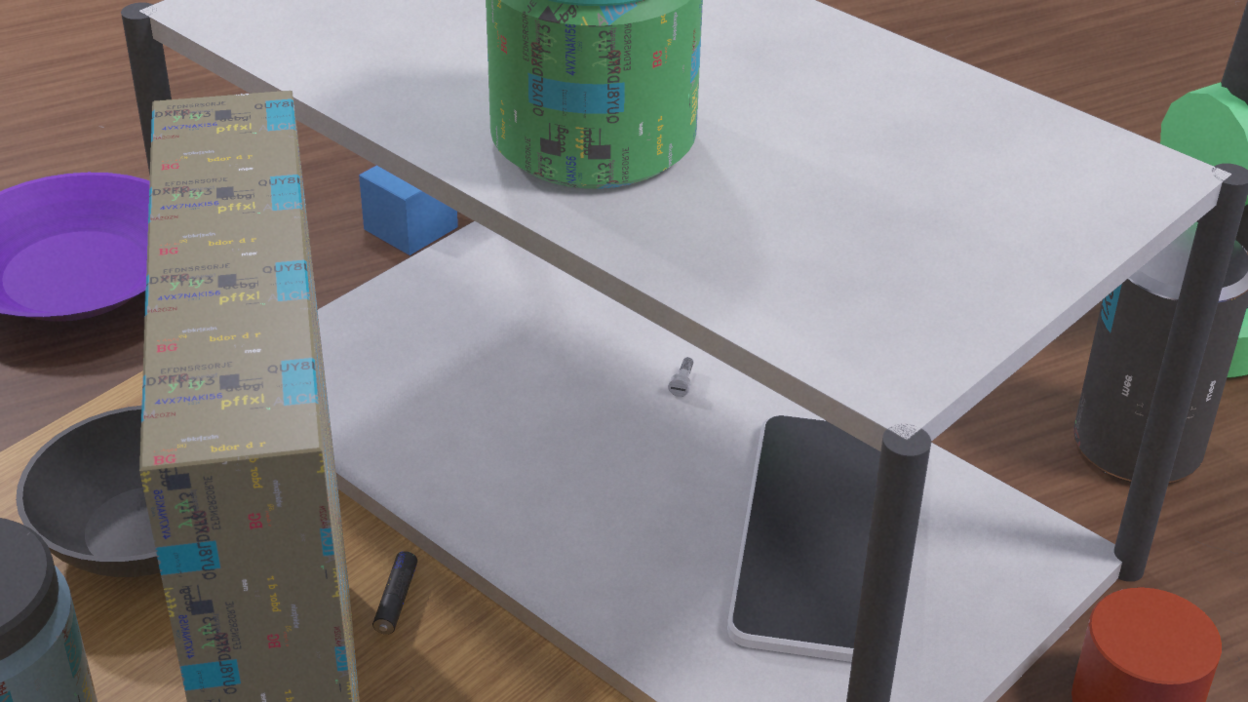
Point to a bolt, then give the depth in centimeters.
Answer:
(682,379), 93.5 centimeters

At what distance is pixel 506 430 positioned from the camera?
36.20 inches

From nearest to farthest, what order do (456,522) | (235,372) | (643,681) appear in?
1. (235,372)
2. (643,681)
3. (456,522)

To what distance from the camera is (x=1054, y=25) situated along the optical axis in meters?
1.286

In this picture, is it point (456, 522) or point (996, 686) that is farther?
point (456, 522)

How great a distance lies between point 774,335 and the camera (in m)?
0.638

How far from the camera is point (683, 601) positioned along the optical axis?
32.62 inches

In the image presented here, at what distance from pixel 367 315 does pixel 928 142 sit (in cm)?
37.2

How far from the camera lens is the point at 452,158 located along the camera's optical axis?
2.378 ft

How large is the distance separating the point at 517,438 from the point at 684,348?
11.4 cm

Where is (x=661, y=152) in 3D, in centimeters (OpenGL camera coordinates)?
(1.5, 7.7, -70.3)

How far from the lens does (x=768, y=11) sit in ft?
2.709

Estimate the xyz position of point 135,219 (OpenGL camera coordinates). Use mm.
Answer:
(-287, 77, -1063)

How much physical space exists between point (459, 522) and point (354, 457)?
72 millimetres

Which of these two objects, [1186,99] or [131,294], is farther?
[131,294]

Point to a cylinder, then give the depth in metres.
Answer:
(1147, 649), 0.763 metres

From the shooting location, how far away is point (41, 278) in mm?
1027

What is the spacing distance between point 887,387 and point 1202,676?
0.779ft

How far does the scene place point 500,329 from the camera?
98.5 centimetres
